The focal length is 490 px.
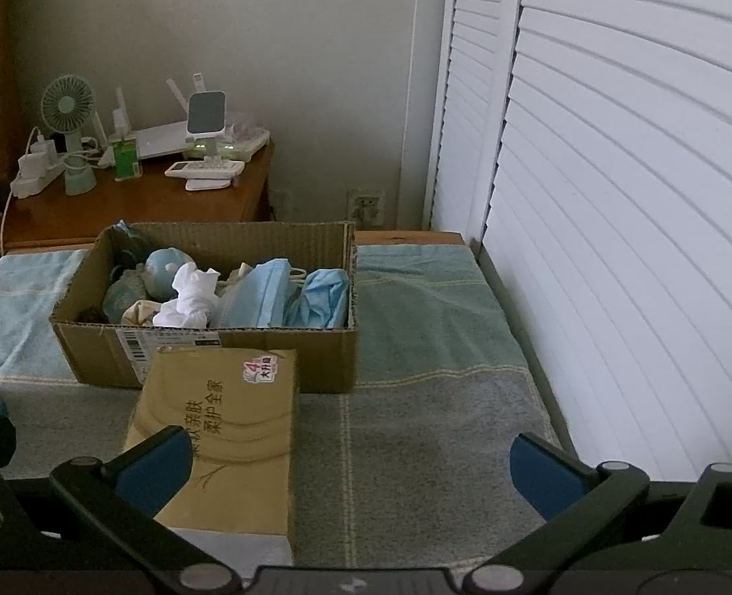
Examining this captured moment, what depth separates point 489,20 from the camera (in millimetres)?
588

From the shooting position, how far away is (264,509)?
0.22m

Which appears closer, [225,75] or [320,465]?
[320,465]

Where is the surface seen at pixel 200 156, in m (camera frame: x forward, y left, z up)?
(0.858, 0.305, 0.263)

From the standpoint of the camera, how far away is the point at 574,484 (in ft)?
0.31

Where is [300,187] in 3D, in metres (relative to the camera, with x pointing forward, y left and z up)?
(1.061, 0.142, 0.242)

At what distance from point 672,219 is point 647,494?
0.20 meters

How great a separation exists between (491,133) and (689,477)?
0.41 meters

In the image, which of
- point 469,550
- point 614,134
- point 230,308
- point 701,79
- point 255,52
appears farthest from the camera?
point 255,52

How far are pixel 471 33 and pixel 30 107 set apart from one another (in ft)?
3.01

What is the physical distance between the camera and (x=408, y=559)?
0.837ft

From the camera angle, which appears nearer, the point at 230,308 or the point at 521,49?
the point at 230,308

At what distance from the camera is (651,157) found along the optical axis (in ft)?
0.80

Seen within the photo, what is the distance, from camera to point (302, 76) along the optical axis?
3.002 ft

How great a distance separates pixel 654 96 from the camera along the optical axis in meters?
0.23

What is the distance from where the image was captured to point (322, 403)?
0.35 meters

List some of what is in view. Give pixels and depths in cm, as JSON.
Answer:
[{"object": "white cloth", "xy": [188, 296], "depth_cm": 33.3}, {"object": "tan tissue pack", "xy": [224, 429], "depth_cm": 25.3}, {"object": "open cardboard box", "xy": [326, 358], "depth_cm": 33.0}]

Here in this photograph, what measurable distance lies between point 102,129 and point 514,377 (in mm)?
917
